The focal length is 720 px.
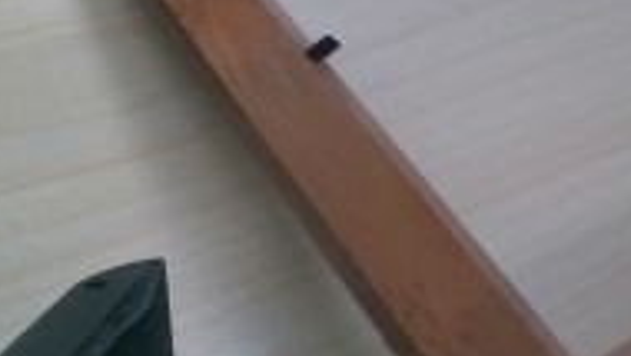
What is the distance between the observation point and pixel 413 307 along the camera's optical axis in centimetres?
9.2

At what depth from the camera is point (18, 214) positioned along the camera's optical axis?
0.146 meters

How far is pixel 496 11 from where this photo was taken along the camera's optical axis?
0.206m

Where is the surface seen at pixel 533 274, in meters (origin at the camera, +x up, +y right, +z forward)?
(-0.022, 0.050, 0.163)

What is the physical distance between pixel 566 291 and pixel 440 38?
0.248ft

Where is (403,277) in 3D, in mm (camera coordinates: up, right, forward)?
(-13, 12, 95)

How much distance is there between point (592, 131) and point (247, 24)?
4.10 inches

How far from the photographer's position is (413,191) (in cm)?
10.5

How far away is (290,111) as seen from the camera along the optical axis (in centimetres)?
11.5

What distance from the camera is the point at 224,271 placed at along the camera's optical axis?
14.8 centimetres

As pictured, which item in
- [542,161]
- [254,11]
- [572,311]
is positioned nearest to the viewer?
[254,11]

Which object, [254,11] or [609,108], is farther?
[609,108]

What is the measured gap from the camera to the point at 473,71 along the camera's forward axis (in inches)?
7.58

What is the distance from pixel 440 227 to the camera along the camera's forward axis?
100 millimetres

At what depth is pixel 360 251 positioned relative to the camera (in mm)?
97

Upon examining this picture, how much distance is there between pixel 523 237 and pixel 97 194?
9.6cm

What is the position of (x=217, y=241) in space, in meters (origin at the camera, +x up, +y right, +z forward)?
(-0.013, -0.020, 0.152)

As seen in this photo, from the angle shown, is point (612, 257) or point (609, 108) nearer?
point (612, 257)

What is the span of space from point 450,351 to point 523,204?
0.092 metres

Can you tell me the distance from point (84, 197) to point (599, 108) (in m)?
0.134

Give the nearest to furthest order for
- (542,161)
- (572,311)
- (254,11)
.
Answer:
(254,11)
(572,311)
(542,161)

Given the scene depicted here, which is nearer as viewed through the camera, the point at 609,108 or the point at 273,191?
the point at 273,191
